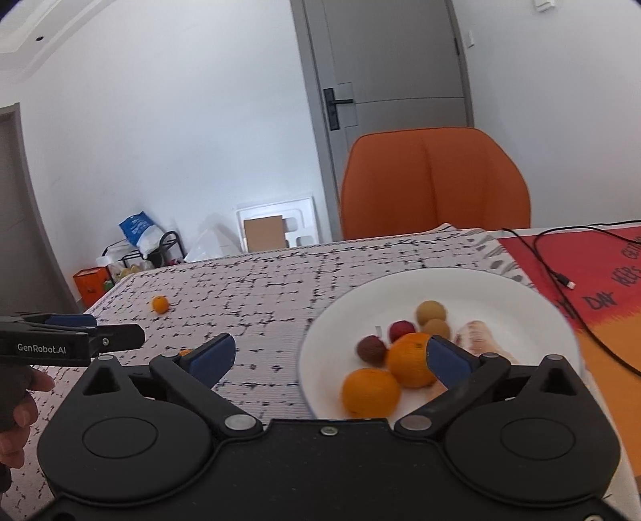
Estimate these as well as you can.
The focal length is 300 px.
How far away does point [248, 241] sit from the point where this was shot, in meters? Looks like 1.743 meters.
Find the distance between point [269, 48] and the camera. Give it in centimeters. Roughly 129.4 centimeters.
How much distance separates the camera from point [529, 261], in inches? Looks like 12.9 inches.
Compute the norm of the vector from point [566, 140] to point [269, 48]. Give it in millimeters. Best guess: 1478 millimeters.
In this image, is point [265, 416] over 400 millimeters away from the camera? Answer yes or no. no
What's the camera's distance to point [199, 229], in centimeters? It's 180.2 centimeters away.
